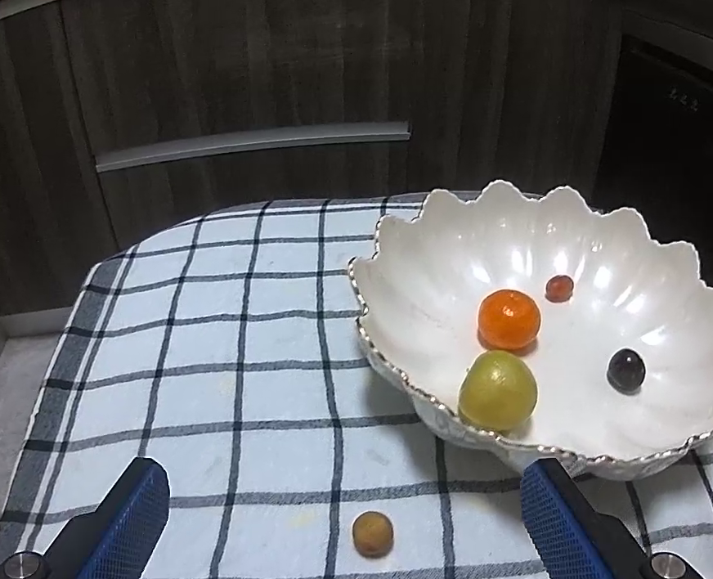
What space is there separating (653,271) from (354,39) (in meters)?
0.635

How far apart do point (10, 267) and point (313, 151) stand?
715mm

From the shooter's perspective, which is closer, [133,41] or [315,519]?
[315,519]

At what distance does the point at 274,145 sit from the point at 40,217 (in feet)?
1.657

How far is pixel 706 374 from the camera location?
0.934 ft

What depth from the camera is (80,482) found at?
0.262 meters

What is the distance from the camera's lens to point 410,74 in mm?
835

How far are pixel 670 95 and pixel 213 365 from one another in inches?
31.70

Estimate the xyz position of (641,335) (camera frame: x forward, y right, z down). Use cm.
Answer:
(35.2, 22.6, 3.3)

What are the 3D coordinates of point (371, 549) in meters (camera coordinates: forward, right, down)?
(0.231, 0.008, 0.131)

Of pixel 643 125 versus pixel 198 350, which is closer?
pixel 198 350

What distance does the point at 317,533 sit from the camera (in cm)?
24.8

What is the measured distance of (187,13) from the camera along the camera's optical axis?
2.319 ft

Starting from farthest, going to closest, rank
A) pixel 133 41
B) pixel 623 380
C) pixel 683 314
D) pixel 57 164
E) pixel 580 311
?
pixel 57 164 → pixel 133 41 → pixel 580 311 → pixel 683 314 → pixel 623 380

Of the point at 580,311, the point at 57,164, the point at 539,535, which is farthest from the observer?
the point at 57,164

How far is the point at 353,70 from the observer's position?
32.19 inches

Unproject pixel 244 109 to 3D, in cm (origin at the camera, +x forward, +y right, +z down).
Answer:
(83.3, -19.5, -31.9)

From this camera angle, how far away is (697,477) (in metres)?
0.258

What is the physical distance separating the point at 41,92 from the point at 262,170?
0.450 m

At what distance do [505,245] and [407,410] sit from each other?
0.599 feet

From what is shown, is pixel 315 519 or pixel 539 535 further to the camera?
pixel 315 519

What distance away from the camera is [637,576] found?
0.215 ft

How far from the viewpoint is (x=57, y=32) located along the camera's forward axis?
2.196ft
